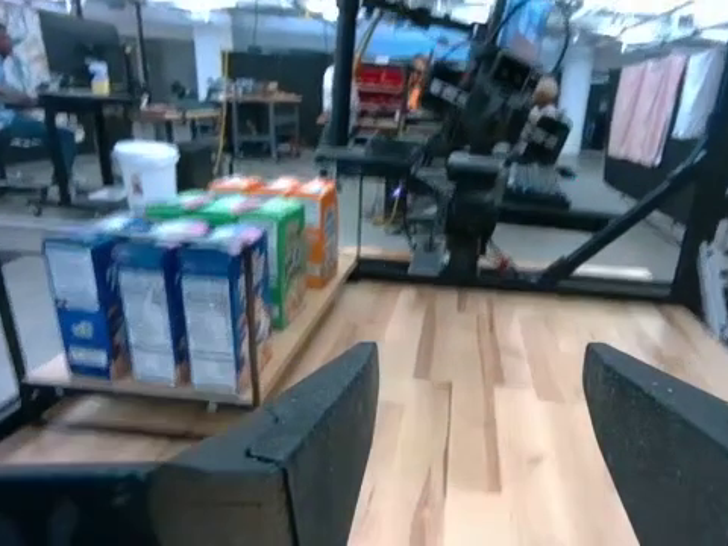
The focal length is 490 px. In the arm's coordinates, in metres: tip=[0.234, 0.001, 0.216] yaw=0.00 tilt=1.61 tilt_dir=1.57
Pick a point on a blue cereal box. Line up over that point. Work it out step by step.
Blue cereal box: at (78, 252)
Where the gripper would land: below the picture
Offset right in the picture ≈ -0.277 m
Offset up in the picture ≈ 0.255 m
Picture right, in the arm's axes = (cos(yaw), sin(yaw)) = (cos(0.00), sin(0.00)) = (1.000, 0.000)
Picture up, in the arm's axes = (-sin(yaw), cos(yaw)) = (0.000, 1.000)
Move = offset right × picture right + offset up × picture up = -0.277 × (1.000, 0.000) + 0.255 × (0.000, 1.000) = (-0.277, 0.255) m
Goal = tip + move = (0.234, 0.001) + (-0.277, 0.255) = (-0.043, 0.256) m
Distance to move = √((-0.277)² + 0.255²) = 0.377 m
Already lined up (within 0.02 m)? 0.377 ≥ 0.02, so no
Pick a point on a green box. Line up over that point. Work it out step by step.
Green box: at (276, 217)
Where the gripper would land: below the picture
Offset right in the picture ≈ -0.165 m
Offset up in the picture ≈ 0.376 m
Picture right, in the arm's axes = (cos(yaw), sin(yaw)) = (cos(0.00), sin(0.00)) = (1.000, 0.000)
Picture up, in the arm's axes = (-sin(yaw), cos(yaw)) = (0.000, 1.000)
Move = offset right × picture right + offset up × picture up = -0.165 × (1.000, 0.000) + 0.376 × (0.000, 1.000) = (-0.165, 0.376) m
Goal = tip + move = (0.234, 0.001) + (-0.165, 0.376) = (0.069, 0.377) m
Distance to move = √((-0.165)² + 0.376²) = 0.411 m
Already lined up (within 0.02 m)? 0.411 ≥ 0.02, so no
